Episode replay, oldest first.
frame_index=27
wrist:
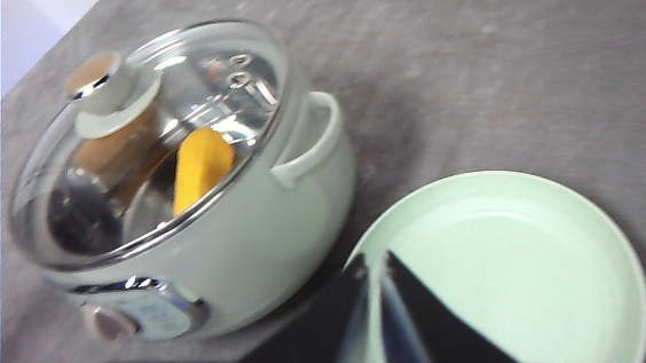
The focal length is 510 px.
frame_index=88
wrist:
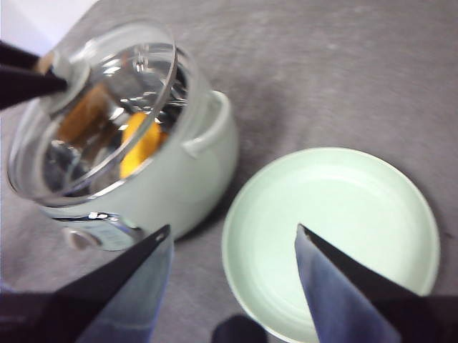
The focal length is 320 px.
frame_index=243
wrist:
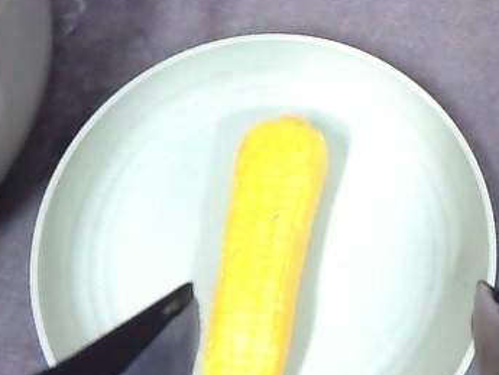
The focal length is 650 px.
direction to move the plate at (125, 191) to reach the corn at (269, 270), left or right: right
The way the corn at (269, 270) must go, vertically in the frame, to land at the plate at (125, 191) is up.
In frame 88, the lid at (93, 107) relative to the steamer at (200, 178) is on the left.
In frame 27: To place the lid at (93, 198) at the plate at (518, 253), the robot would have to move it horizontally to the right in the image.
